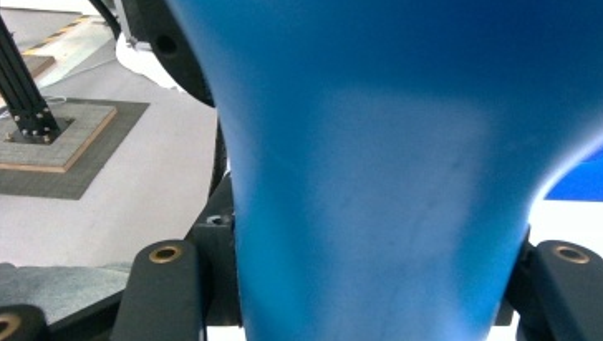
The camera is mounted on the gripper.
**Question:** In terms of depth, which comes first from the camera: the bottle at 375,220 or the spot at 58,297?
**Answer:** The bottle at 375,220 is closer.

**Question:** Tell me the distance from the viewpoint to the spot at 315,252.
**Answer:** About 6.0 cm from the camera.

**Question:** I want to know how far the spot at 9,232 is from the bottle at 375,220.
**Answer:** It comes to 147.8 cm.

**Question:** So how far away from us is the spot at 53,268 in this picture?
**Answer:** It's roughly 37.8 cm from the lens.

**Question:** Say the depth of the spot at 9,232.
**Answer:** Around 117.2 cm.

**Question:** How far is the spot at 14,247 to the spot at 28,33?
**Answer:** That's roughly 198.3 cm.

